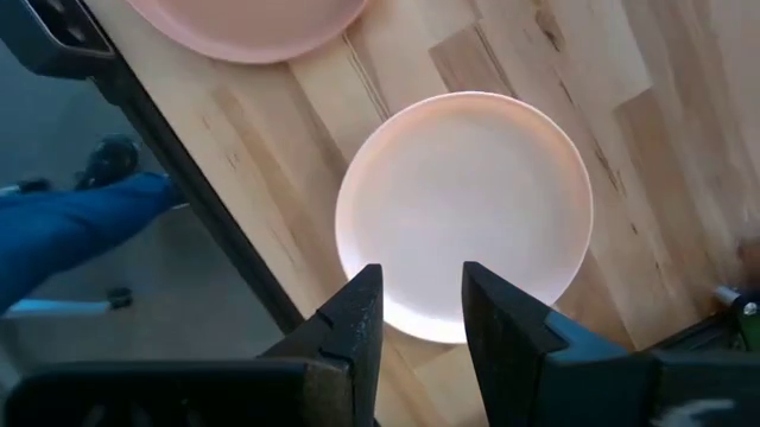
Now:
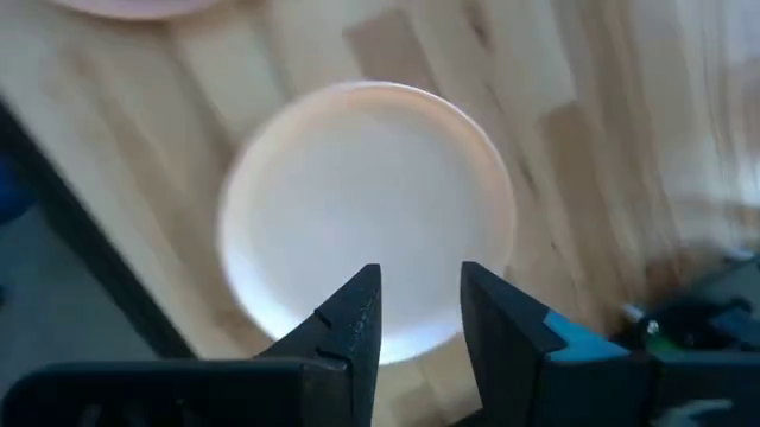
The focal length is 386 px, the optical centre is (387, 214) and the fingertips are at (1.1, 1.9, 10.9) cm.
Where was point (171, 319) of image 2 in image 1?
[296, 307]
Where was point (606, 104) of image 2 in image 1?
[683, 88]
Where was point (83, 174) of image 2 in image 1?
[225, 185]
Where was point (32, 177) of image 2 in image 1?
[188, 187]
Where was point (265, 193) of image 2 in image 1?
[369, 198]
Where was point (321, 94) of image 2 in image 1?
[413, 107]
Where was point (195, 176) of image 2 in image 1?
[313, 187]
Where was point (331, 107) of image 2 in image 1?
[422, 117]
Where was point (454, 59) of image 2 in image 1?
[528, 64]
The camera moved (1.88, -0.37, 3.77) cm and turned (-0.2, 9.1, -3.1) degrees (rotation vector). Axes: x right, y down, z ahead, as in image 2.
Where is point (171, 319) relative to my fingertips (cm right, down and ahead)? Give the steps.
Match in image 1: (296, 307)
Lens distortion: small
Corrected for the turn = (296, 307) rotated by (0.2, -9.1, 3.1) degrees = (223, 303)
Shift in x = 223 - 171 = 52 px
Pixels from centre = 223 - 387 = -164 px
Depth = (focal length * move right - pixels from centre * move ahead) / shift = (386 * 1.88 - (-164) * 3.77) / 52 = (725.68 - (-618.28)) / 52 = 1343.96 / 52 = 25.8 cm
Right of the camera ≈ -14.6 cm
Down from the camera ≈ 7.1 cm
From the fingertips = (right, down, depth) - fingertips = (-14.6, 7.1, 25.8) - (1.1, 1.9, 10.9) = (-15.7, 5.2, 14.9) cm
Between the fingers? no
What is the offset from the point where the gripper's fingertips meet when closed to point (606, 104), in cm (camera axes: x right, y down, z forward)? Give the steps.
Match in image 1: (683, 88)
Lens distortion: small
Corrected for the turn = (683, 88) rotated by (0.2, -9.1, 3.1) degrees = (601, 112)
Shift in y = 112 - 104 = 8 px, too small to triangulate
Depth ≈ 27.6 cm
Right of the camera = (x - centre x) * depth / focal length = (606 - 387) * 27.6 / 386 = 15.7 cm
Down from the camera = (y - centre y) * depth / focal length = (104 - 214) * 27.6 / 386 = -7.9 cm
From the fingertips = (right, down, depth) - fingertips = (15.7, -7.9, 27.6) - (1.1, 1.9, 10.9) = (14.6, -9.8, 16.7) cm
Between the fingers? no
